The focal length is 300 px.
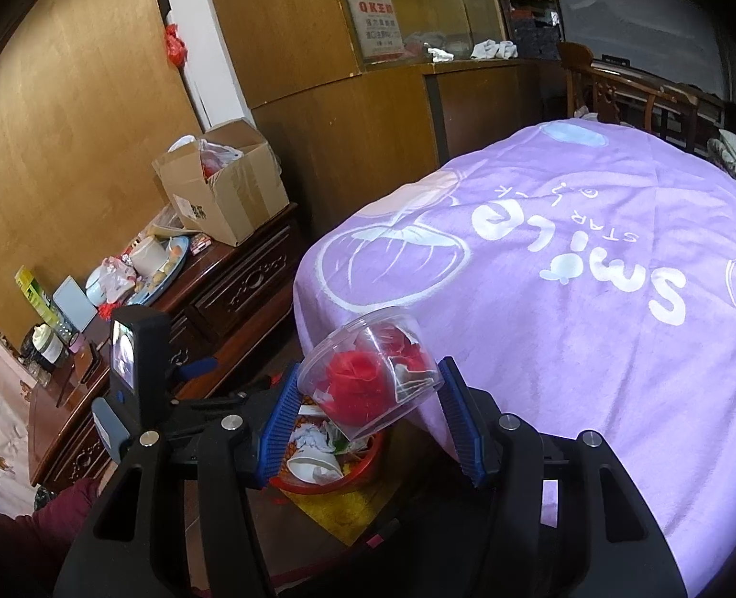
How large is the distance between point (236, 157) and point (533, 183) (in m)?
0.696

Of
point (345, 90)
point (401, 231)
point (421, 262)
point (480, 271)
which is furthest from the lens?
point (345, 90)

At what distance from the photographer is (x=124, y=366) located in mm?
156

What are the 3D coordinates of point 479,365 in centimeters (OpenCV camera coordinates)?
(7.5, 4.5, 18.5)

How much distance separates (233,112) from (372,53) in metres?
0.473

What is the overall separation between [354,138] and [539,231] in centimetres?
42.9

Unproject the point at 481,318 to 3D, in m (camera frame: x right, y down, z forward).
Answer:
(0.084, 0.015, 0.207)

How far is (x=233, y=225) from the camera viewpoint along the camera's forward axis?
1.938 feet

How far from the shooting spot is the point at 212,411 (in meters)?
0.199

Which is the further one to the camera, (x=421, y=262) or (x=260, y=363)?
(x=260, y=363)

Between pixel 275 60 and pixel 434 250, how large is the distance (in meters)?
0.587

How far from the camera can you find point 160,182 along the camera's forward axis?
75.0 centimetres

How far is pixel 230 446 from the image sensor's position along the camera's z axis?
6.5cm

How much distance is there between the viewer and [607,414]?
12.8 cm

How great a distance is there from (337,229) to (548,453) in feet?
1.094

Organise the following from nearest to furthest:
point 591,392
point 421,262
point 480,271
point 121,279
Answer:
point 591,392, point 480,271, point 421,262, point 121,279

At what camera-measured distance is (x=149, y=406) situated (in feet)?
0.518

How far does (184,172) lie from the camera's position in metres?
0.545

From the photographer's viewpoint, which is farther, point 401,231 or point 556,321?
point 401,231

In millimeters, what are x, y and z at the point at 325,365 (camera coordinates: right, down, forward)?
(-15, 24, 104)

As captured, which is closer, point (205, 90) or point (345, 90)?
point (345, 90)

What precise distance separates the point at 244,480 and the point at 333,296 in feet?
0.726

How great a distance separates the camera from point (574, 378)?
153 mm
